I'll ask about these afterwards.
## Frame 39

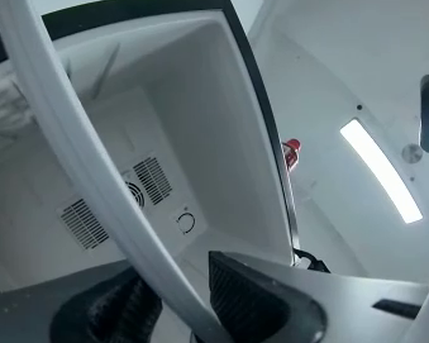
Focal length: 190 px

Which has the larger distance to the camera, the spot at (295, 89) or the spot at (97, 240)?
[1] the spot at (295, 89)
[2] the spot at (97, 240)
[1]
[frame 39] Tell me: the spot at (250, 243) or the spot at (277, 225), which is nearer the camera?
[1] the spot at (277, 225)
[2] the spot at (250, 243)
[1]
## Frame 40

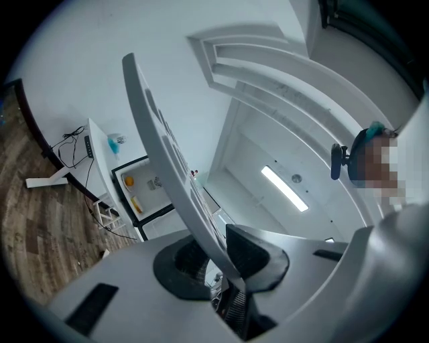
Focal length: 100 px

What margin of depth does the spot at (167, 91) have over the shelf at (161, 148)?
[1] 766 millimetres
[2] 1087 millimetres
[1]
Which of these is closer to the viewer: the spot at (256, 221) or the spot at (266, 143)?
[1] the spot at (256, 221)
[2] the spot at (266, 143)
[2]
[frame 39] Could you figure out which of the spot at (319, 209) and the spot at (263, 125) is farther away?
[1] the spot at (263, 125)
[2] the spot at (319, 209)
[2]
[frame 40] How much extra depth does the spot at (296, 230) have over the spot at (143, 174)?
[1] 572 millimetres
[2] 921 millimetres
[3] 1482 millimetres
[3]
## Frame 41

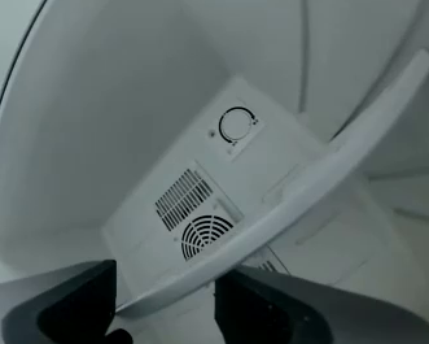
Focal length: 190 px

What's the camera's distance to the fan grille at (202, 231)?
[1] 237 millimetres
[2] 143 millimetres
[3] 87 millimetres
[1]
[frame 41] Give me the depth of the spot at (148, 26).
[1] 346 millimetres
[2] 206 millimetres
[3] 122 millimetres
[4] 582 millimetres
[3]
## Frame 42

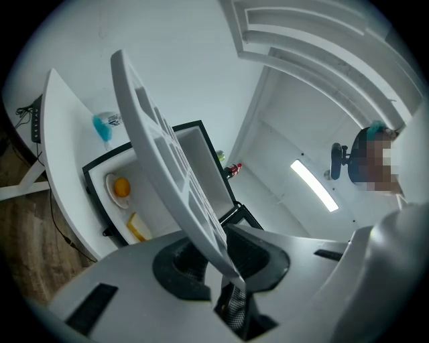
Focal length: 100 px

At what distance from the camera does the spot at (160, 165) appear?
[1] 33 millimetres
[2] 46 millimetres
[2]
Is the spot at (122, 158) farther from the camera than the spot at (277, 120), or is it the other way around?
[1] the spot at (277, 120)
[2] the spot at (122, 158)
[1]
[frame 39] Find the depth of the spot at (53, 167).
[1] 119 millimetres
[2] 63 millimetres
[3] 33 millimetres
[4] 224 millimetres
[4]
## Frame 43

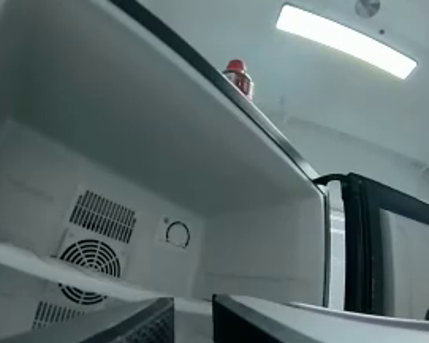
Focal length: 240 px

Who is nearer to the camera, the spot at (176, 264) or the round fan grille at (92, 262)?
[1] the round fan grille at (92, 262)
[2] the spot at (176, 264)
[1]
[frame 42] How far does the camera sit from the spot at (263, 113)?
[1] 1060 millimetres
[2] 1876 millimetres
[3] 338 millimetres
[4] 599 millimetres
[2]
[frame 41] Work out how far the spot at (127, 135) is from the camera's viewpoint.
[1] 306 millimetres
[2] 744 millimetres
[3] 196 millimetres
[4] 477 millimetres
[3]
